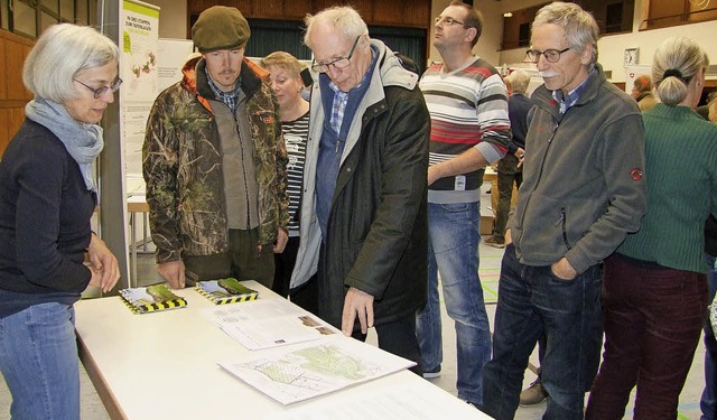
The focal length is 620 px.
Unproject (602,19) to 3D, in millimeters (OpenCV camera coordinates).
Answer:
(4474, -3497, 11297)

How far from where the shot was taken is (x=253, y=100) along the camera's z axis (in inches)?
86.4

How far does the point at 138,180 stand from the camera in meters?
4.49

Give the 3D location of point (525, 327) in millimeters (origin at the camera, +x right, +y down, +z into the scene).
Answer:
(553, 388, 2031)

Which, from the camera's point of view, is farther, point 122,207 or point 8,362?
point 122,207

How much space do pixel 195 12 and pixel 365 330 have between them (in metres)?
12.8

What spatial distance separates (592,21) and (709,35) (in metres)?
8.07

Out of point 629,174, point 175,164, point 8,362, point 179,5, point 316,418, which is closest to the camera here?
point 316,418

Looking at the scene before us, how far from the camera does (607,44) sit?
36.2 ft

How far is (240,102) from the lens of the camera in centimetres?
216

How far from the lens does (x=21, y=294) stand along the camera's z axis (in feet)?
4.40

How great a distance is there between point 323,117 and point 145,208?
2320 millimetres

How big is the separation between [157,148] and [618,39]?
10457mm

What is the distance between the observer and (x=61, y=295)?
1381 millimetres

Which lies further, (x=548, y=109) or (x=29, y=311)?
(x=548, y=109)

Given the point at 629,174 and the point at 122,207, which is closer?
the point at 629,174

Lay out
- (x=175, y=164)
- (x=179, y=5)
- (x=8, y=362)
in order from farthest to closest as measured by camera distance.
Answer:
1. (x=179, y=5)
2. (x=175, y=164)
3. (x=8, y=362)

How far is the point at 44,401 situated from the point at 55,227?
38cm

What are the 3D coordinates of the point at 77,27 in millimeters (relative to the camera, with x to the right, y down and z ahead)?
(-621, -404, 1362)

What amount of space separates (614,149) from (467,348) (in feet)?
3.78

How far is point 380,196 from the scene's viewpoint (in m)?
1.74

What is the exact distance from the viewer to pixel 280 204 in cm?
231

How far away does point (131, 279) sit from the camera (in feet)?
14.0
